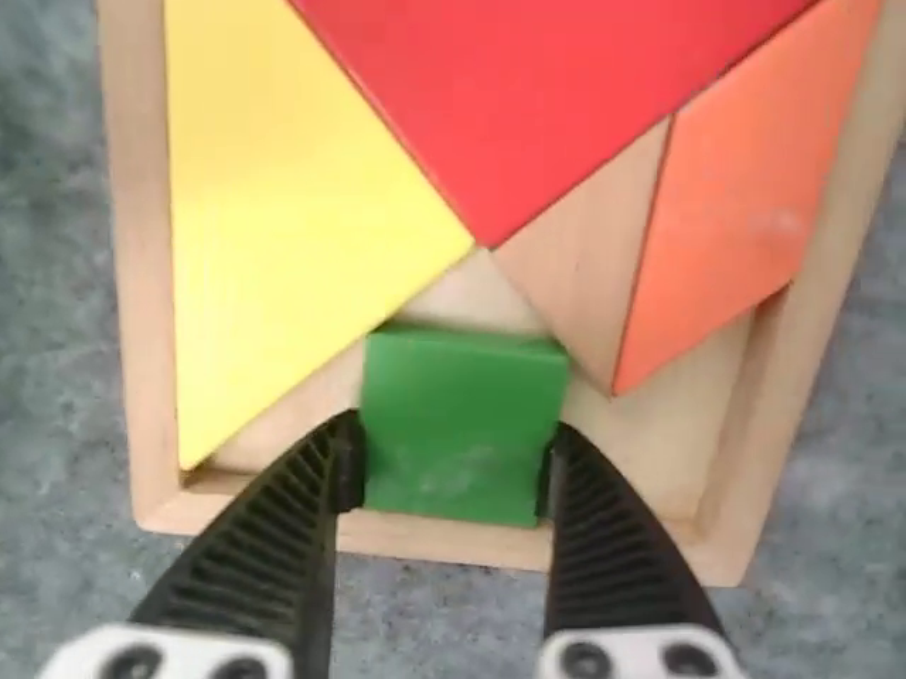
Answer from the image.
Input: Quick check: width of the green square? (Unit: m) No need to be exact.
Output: 0.04 m.
